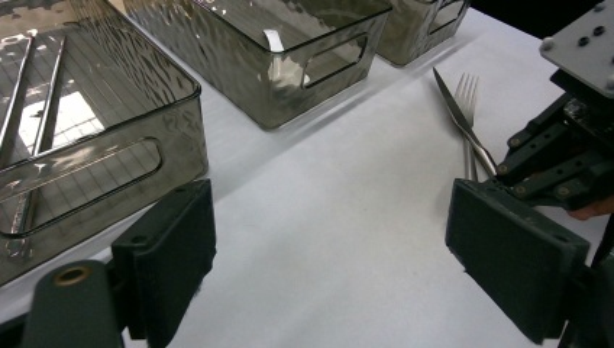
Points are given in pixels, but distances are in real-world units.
* **spatial distance the point at [371, 279] to the point at [341, 137]:** 13.0 centimetres.
* **the point at [371, 279] range from camera:** 20.6 centimetres.
* **sensor-to-point at [341, 137] distance:** 28.5 centimetres.
* **line length the point at [186, 251] to the point at [416, 274]:** 17.8 centimetres.
* **the point at [427, 282] depth (from camera):** 21.1 centimetres.
* **nearer of the point at [186, 251] and the point at [280, 126]:** The point at [186, 251].
* **range to the point at [435, 50]:** 41.0 centimetres.
* **the point at [427, 282] to the point at [435, 50] dist:** 32.1 centimetres.
